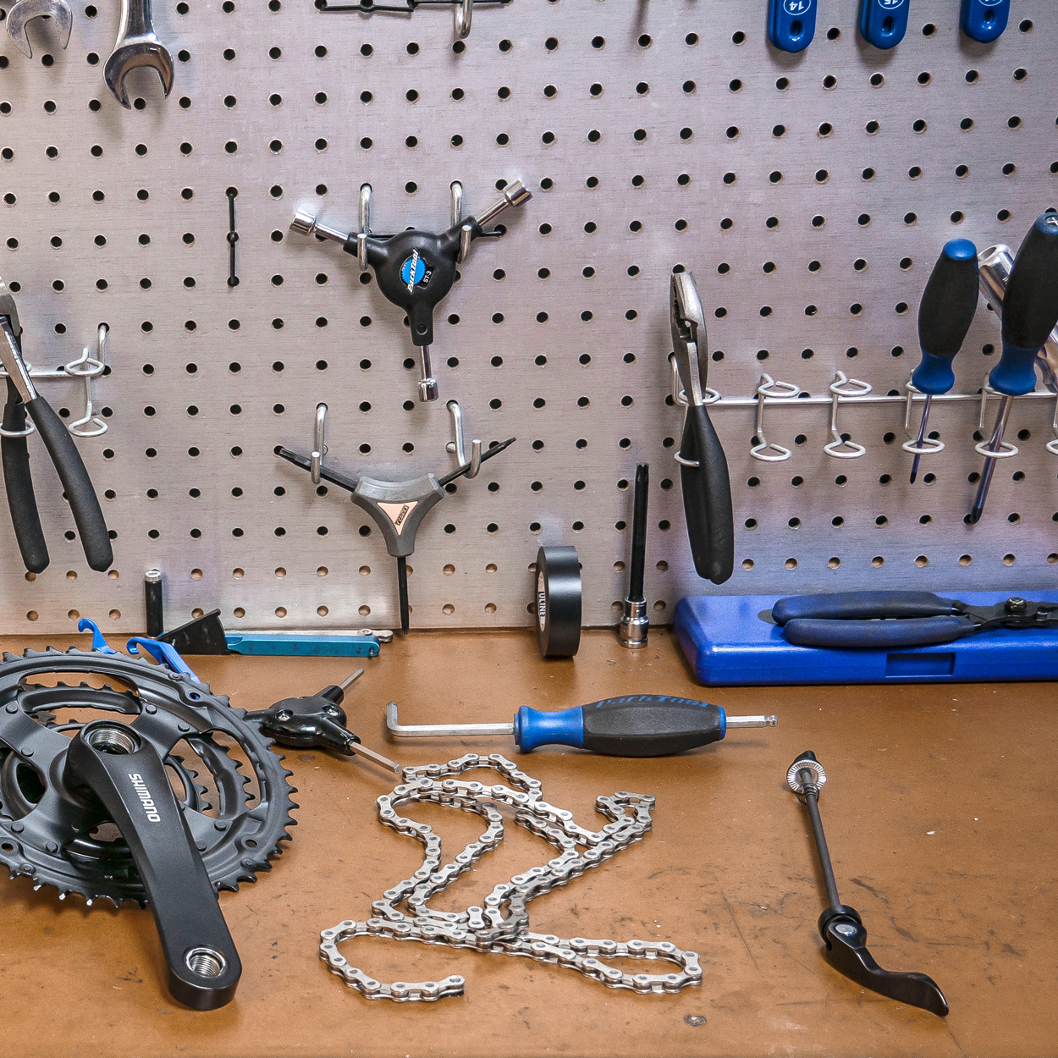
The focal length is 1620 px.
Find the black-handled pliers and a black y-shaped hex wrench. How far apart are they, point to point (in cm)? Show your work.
Black-handled pliers: at (701, 441), depth ≈ 88.8 cm
Black y-shaped hex wrench: at (394, 507), depth ≈ 94.9 cm
Gap in the image plane ≈ 17.6 cm
Depth gap = 94.9 - 88.8 = 6.1 cm
Distance = √(gap in the image plane² + depth gap²) = √(17.6² + 6.1²) = 18.6 cm
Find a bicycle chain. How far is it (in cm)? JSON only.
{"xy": [504, 893], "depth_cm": 74.3}
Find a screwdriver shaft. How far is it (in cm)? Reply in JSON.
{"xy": [990, 460], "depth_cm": 94.7}
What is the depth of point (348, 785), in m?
0.830
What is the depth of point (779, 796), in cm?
82.0
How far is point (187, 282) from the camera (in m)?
0.924
